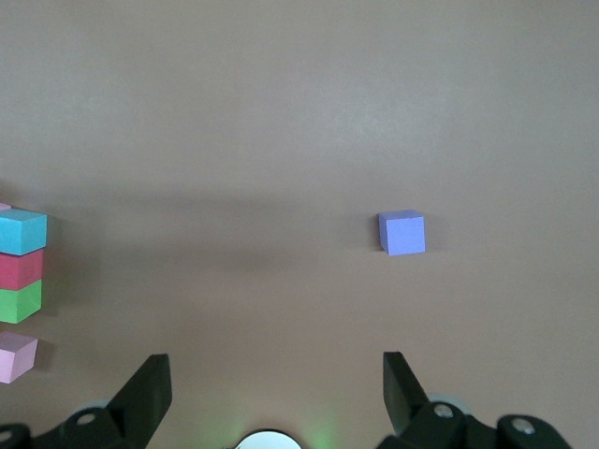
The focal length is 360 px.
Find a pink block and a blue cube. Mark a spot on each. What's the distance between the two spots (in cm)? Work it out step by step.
Pink block: at (17, 348), depth ≈ 64.7 cm
Blue cube: at (400, 226), depth ≈ 57.5 cm
Gap in the image plane ≈ 70.4 cm
Depth gap = 64.7 - 57.5 = 7.2 cm
Total distance = sqrt(gap in the image plane^2 + depth gap^2) = sqrt(70.4^2 + 7.2^2) = 70.8 cm
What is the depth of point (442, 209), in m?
0.627
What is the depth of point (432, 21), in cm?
56.7
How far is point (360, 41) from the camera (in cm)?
57.4
